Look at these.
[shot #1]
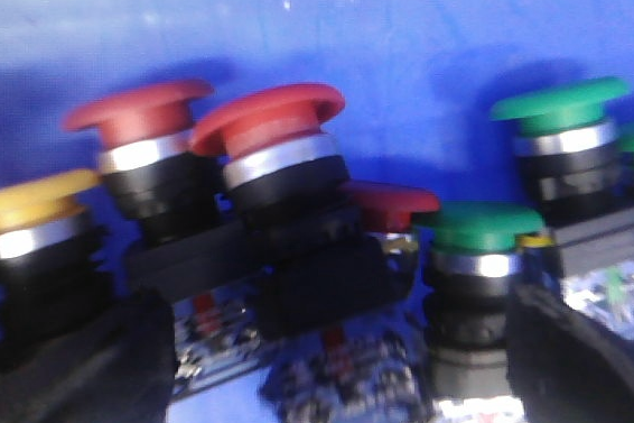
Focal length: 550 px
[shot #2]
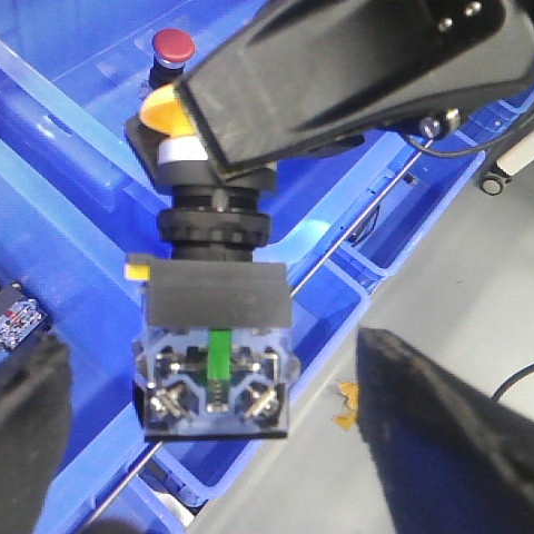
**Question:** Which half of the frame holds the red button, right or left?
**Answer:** Left

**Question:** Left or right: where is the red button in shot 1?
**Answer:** Left

